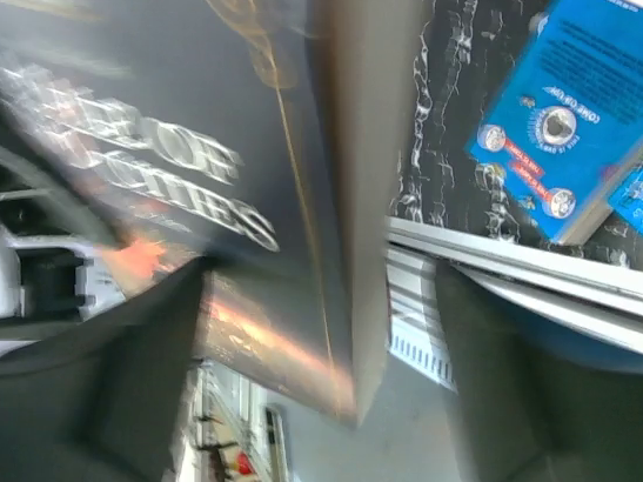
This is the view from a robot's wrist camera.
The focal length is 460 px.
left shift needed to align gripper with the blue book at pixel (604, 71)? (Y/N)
N
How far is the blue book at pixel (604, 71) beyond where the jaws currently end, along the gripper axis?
About 20.5 cm
